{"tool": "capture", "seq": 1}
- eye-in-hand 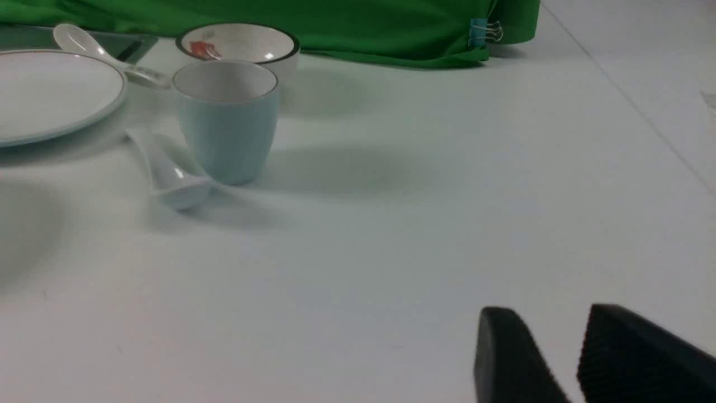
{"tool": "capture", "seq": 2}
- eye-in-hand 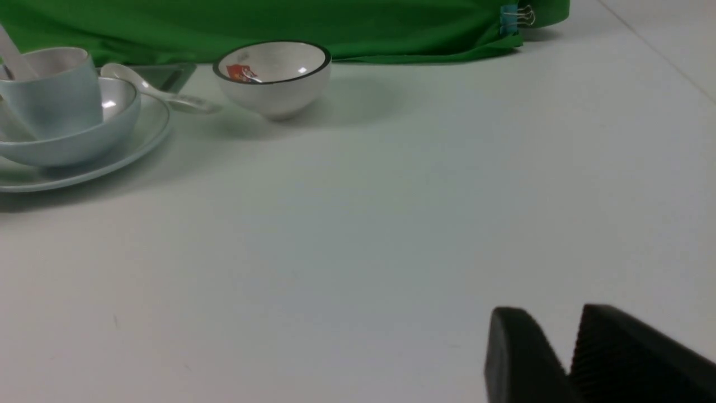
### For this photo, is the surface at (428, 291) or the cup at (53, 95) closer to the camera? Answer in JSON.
{"estimate": "surface at (428, 291)"}

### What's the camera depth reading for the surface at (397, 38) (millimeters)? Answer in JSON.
{"estimate_mm": 612}

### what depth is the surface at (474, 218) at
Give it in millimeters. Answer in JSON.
{"estimate_mm": 369}

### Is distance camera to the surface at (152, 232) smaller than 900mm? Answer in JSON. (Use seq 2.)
{"estimate": true}

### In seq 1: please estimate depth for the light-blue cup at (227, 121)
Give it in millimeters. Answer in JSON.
{"estimate_mm": 340}

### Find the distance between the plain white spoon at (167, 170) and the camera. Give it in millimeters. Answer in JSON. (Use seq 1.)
{"estimate_mm": 391}

